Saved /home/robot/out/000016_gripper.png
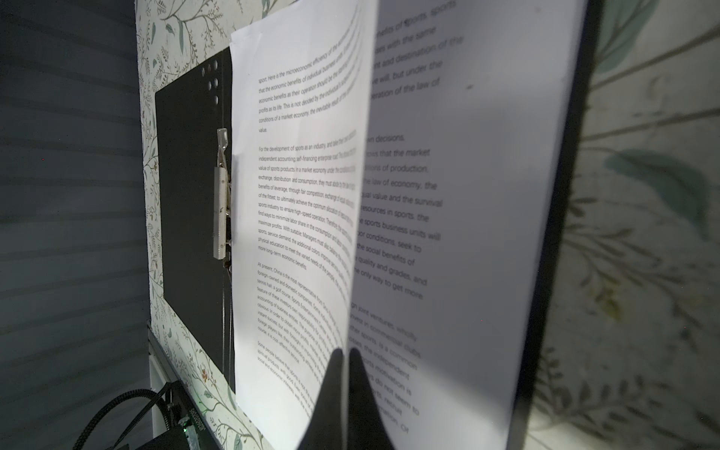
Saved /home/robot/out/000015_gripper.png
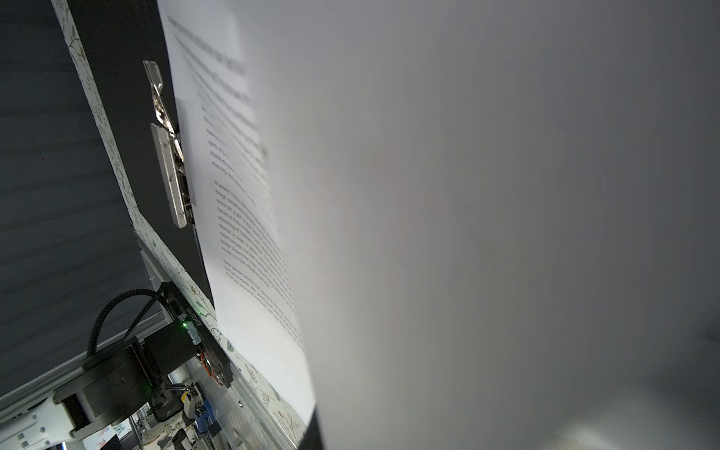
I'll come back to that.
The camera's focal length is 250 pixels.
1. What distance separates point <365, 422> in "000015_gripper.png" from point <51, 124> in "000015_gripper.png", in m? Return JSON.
{"result_m": 0.63}
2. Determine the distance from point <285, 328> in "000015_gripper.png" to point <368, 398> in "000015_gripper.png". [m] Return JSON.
{"result_m": 0.12}
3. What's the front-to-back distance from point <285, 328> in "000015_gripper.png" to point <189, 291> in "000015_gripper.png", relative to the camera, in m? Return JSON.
{"result_m": 0.19}
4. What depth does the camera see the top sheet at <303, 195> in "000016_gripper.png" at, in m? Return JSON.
{"result_m": 0.16}
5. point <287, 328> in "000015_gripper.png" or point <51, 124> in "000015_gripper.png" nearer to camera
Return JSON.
{"result": "point <287, 328> in \"000015_gripper.png\""}
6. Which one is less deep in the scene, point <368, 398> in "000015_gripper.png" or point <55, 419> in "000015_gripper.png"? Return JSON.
{"result": "point <368, 398> in \"000015_gripper.png\""}
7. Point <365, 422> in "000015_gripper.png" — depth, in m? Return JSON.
{"result_m": 0.06}
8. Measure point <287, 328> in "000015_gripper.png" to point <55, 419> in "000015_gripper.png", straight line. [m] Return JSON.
{"result_m": 0.36}
